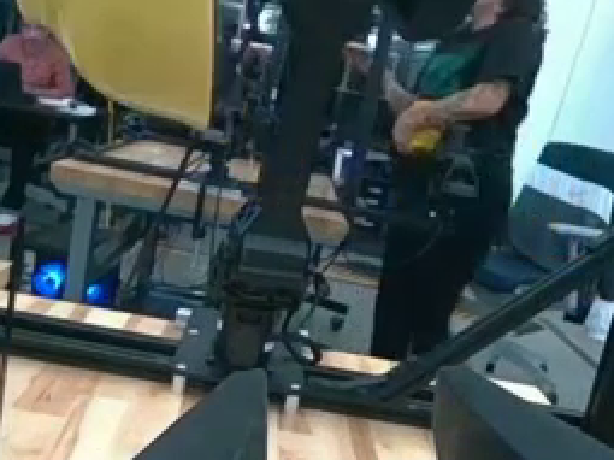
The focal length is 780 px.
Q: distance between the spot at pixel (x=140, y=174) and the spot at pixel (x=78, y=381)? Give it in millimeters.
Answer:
Just about 1650 mm.
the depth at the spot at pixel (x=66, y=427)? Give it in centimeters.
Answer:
62.4 cm from the camera.
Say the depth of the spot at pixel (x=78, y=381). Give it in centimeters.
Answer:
The depth is 72.4 cm.
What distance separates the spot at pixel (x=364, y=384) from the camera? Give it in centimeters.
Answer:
That's 78.1 cm.
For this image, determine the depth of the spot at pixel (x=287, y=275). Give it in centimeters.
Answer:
Somewhere near 70.0 cm.
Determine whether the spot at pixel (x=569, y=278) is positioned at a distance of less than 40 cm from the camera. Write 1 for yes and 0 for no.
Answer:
0
